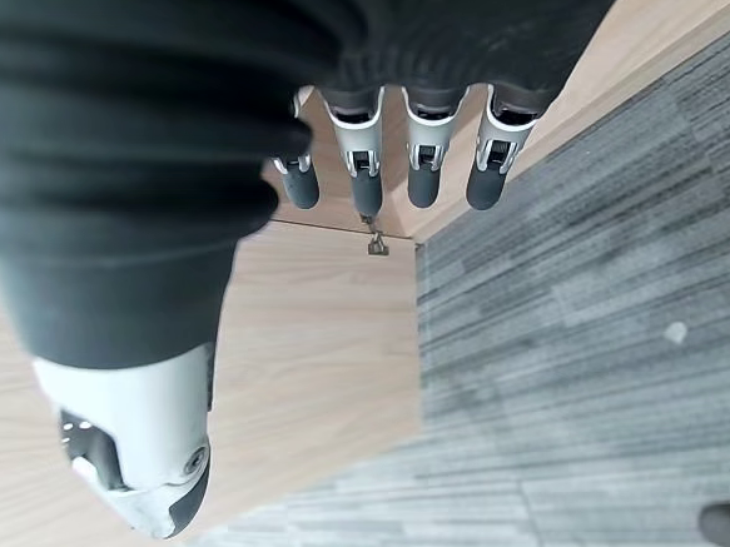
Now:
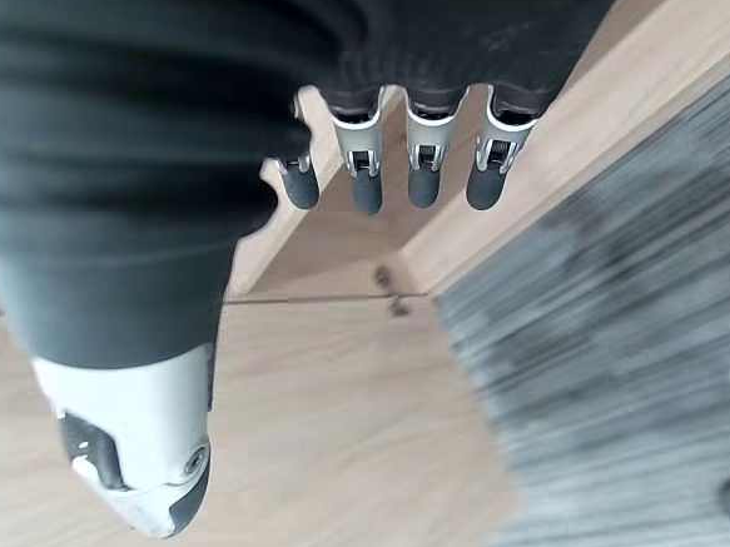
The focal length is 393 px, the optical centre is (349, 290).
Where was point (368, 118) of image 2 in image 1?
on the gripper
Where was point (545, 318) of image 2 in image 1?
[513, 271]
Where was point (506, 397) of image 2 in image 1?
[469, 341]
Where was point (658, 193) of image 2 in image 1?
[632, 154]
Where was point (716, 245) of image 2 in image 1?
[677, 208]
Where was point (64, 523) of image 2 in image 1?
hidden
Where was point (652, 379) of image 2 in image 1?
[599, 331]
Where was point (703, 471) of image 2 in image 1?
[630, 416]
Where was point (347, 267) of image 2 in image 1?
[333, 200]
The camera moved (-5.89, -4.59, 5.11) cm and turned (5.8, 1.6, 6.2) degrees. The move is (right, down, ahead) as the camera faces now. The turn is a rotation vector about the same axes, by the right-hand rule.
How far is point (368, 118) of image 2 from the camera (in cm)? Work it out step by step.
In image 1: it moves with the camera, so can't triangulate
Estimated depth ≈ 12.7 cm
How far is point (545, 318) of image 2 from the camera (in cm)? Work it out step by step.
In image 1: (513, 271)
Lens distortion: small
Corrected for the turn = (513, 271) rotated by (-5.8, -1.6, -6.2) degrees = (499, 294)
Shift in x = 499 - 545 = -46 px
Pixels from centre = 499 - 349 = 150 px
Depth = (focal length × move right - pixels from centre × move ahead) / shift = (393 × (-5.89) - 150 × 5.11) / (-46) = (-2314.77 - 766.5) / (-46) = -3081.27 / (-46) = 67.0 cm
